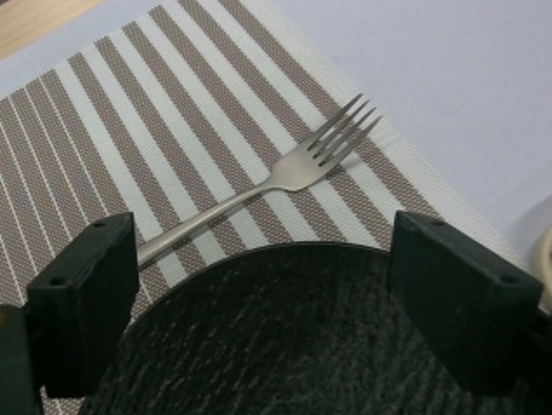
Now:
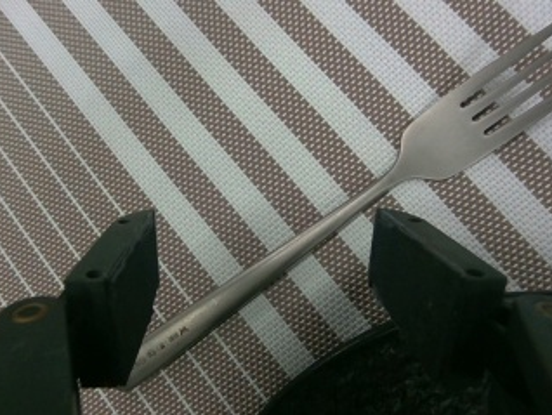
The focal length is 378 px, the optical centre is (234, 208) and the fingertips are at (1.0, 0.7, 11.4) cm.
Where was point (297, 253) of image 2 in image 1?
[199, 226]
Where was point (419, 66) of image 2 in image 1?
[287, 126]
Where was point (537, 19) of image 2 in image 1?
[343, 99]
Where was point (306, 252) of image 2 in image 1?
[205, 226]
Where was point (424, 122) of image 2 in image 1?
[287, 157]
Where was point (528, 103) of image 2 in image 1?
[341, 146]
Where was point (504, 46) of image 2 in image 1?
[329, 114]
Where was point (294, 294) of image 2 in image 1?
[194, 254]
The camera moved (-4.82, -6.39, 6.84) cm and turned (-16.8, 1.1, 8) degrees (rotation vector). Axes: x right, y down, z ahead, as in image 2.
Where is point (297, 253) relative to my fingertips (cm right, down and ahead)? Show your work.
In image 1: (199, 226)
Lens distortion: small
Without the rotation = (199, 226) rotated by (16.8, -1.1, -8) degrees = (186, 119)
Shift in y = 119 - 253 = -134 px
Pixels from centre = 119 - 208 = -89 px
Depth = (focal length * move down - pixels from centre * move ahead) / shift = (378 * (-6.39) - (-89) * 6.84) / (-134) = (-2415.42 - (-608.76)) / (-134) = -1806.66 / (-134) = 13.5 cm
Right of the camera = (x - centre x) * depth / focal length = (297 - 234) * 13.5 / 378 = 2.2 cm
Down from the camera = (y - centre y) * depth / focal length = (253 - 208) * 13.5 / 378 = 1.6 cm
Offset = (right, down, depth) - fingertips = (2.2, 1.6, 13.5) - (1.0, 0.7, 11.4) = (1.2, 0.9, 2.1) cm
If I closed now, would that point be between the fingertips? no
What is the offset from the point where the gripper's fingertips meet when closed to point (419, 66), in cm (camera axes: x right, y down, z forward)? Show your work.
In image 1: (287, 126)
Lens distortion: small
Without the rotation = (287, 126) rotated by (16.8, -1.1, -8) degrees = (264, -8)
Shift in x = 264 - 419 = -155 px
Pixels from centre = 264 - 234 = 30 px
Depth = (focal length * move right - pixels from centre * move ahead) / shift = (378 * (-4.82) - 30 * 6.84) / (-155) = (-1821.96 - 205.2) / (-155) = -2027.16 / (-155) = 13.1 cm
Right of the camera = (x - centre x) * depth / focal length = (419 - 234) * 13.1 / 378 = 6.4 cm
Down from the camera = (y - centre y) * depth / focal length = (66 - 208) * 13.1 / 378 = -4.9 cm
Offset = (right, down, depth) - fingertips = (6.4, -4.9, 13.1) - (1.0, 0.7, 11.4) = (5.4, -5.6, 1.7) cm
If I closed now, would that point be between the fingertips? no
